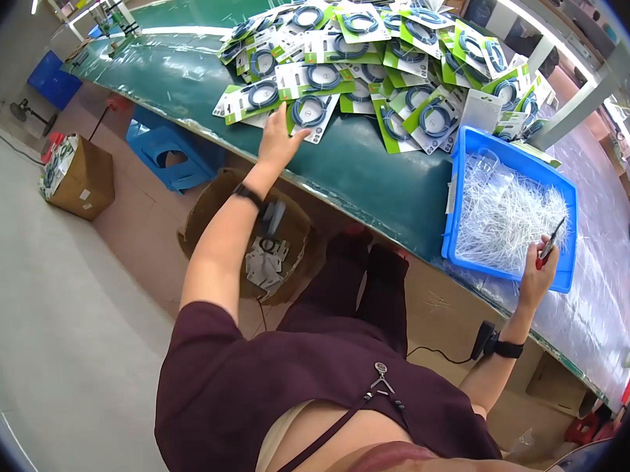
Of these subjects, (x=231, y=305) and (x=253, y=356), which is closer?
(x=253, y=356)

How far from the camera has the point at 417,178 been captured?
0.490m

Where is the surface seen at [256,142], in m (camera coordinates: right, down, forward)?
(-0.136, -0.219, 0.526)

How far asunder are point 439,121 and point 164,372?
664 millimetres

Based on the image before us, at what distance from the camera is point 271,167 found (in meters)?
0.412

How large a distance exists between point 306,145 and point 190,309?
0.415 m

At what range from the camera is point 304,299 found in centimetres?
65.9

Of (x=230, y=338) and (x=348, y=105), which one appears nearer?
(x=230, y=338)

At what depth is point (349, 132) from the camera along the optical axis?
1.711ft

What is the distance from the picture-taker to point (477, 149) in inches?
17.24

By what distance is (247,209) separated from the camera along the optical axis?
393 millimetres

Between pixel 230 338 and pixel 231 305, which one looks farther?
pixel 231 305

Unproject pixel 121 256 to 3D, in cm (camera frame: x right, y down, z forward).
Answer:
(-123.9, 14.2, 118.5)

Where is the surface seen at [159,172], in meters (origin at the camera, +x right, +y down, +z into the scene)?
(-0.815, -0.332, 1.049)

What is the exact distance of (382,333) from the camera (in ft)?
1.742

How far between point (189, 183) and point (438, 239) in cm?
119.0

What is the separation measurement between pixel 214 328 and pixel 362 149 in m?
0.461

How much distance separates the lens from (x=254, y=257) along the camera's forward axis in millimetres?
1135

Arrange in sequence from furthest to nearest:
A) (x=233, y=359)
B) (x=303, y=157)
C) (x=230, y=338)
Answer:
(x=303, y=157) > (x=230, y=338) > (x=233, y=359)

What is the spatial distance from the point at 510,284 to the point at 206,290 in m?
0.618

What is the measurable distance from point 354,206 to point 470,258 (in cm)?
27.5

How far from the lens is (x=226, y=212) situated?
0.367 meters

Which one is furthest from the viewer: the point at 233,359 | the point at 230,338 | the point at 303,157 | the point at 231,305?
the point at 303,157
